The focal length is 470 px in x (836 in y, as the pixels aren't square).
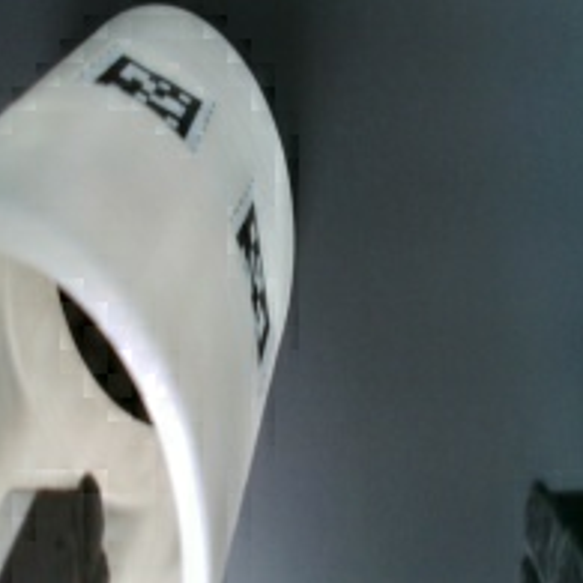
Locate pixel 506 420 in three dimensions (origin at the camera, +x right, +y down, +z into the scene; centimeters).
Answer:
(8.0, 2.7, 17.8)

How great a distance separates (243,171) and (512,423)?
119 mm

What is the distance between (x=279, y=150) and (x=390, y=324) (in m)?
0.05

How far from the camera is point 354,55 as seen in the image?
0.510ft

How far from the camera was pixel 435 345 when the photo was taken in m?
0.17

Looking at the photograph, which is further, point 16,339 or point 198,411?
point 16,339

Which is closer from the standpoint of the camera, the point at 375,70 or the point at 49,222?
the point at 49,222

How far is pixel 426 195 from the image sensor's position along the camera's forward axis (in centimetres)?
16.4

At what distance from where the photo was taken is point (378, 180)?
0.534 feet

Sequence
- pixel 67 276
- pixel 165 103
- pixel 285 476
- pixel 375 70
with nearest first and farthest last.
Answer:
pixel 67 276, pixel 165 103, pixel 375 70, pixel 285 476

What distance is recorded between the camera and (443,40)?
155mm

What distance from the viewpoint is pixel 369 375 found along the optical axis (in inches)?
6.88

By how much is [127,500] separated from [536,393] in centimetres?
14.5

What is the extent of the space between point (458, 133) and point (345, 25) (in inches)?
1.71

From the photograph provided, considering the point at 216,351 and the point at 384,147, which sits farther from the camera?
the point at 384,147

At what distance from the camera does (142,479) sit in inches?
6.07

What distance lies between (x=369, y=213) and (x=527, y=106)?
0.06m

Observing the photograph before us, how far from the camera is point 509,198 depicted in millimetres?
164

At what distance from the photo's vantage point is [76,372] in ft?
0.53

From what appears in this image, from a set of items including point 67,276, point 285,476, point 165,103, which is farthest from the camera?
point 285,476

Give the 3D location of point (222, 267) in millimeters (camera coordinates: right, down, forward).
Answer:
(-14, -3, 97)

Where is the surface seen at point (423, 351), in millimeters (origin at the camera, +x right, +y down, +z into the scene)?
(48, 12, 173)

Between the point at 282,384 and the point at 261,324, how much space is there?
0.06 metres
